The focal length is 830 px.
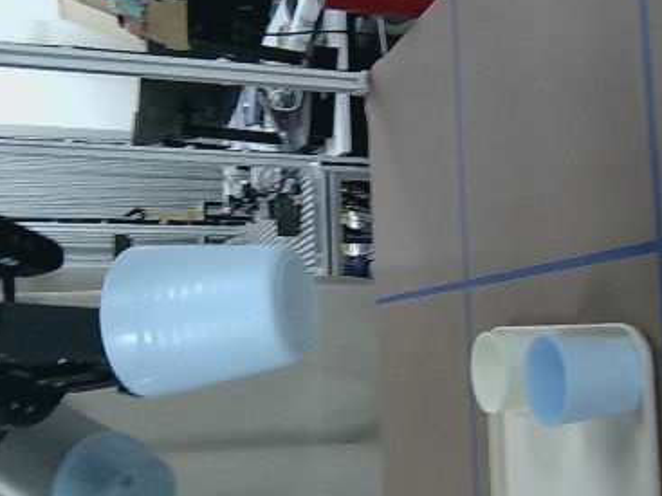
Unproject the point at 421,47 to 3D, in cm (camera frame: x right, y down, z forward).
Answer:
(13.2, -29.2, 121.3)

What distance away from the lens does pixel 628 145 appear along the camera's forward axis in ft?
2.30

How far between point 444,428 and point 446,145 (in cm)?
38.2

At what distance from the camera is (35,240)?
1.875ft

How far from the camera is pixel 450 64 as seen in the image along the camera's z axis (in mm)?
1103

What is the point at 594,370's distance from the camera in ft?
2.12

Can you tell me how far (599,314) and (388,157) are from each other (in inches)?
26.38

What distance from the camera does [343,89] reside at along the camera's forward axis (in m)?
1.45

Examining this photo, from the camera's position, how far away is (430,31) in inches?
46.47

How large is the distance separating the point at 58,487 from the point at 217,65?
928 mm

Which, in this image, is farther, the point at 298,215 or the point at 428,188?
the point at 298,215

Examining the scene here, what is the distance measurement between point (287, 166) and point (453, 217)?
3.317ft

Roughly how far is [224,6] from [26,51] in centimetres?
95.6

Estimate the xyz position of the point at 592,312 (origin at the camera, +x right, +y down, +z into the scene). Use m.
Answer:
(0.243, 0.060, 0.760)

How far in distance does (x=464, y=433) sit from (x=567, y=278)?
1.060ft

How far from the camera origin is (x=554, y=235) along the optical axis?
2.716 ft

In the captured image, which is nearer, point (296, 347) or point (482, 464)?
point (296, 347)

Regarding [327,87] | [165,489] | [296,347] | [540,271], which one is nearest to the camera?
[296,347]

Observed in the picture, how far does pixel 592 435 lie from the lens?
0.75 metres

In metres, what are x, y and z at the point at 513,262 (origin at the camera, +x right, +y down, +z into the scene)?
(0.203, 0.016, 0.918)

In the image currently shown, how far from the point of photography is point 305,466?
6.259 feet

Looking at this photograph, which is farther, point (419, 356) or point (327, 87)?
point (327, 87)

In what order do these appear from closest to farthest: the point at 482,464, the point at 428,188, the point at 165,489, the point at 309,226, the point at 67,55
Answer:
the point at 165,489 < the point at 482,464 < the point at 428,188 < the point at 67,55 < the point at 309,226
